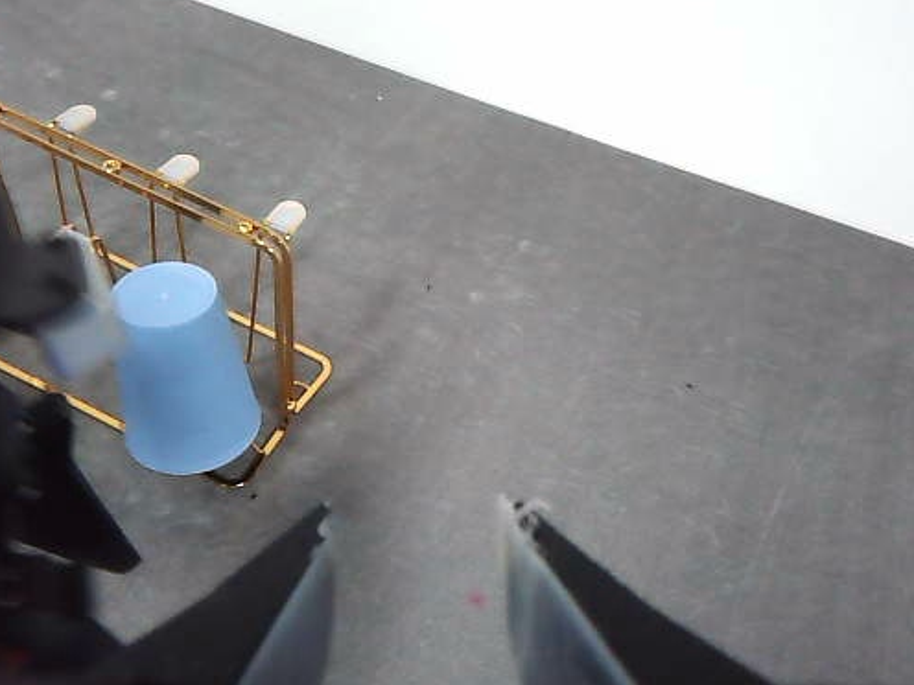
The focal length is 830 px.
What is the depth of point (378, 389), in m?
0.60
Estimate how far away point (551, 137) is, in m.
0.83
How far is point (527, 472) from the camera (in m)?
0.58
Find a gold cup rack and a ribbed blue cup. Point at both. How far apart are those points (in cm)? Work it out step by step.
Gold cup rack: at (111, 168), depth ~ 46.6 cm
Ribbed blue cup: at (185, 372), depth ~ 44.9 cm
Gap in the image plane ~ 12.3 cm
Depth gap = 46.6 - 44.9 = 1.7 cm
Straight-line distance = sqrt(gap in the image plane**2 + depth gap**2) = sqrt(12.3**2 + 1.7**2) = 12.4 cm
